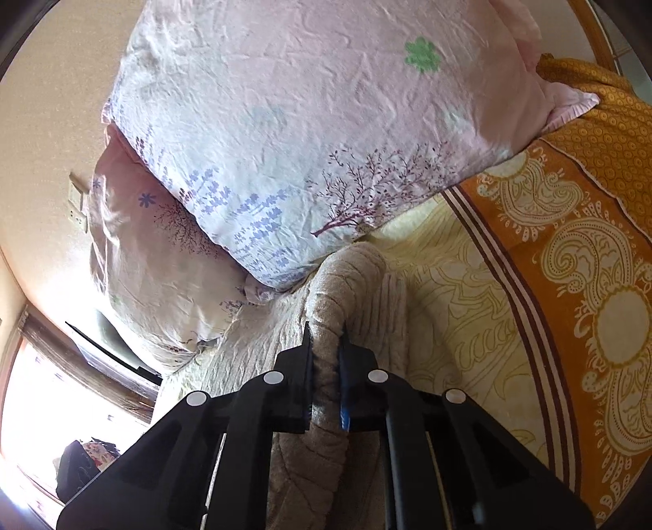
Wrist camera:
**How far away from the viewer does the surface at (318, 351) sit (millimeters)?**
98 mm.

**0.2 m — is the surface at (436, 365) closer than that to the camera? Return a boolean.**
True

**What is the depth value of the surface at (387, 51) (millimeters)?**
105 mm.

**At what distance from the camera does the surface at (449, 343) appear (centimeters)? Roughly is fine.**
13 cm.

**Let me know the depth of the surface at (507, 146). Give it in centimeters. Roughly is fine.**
14 cm.

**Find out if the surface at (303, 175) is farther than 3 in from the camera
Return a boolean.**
True

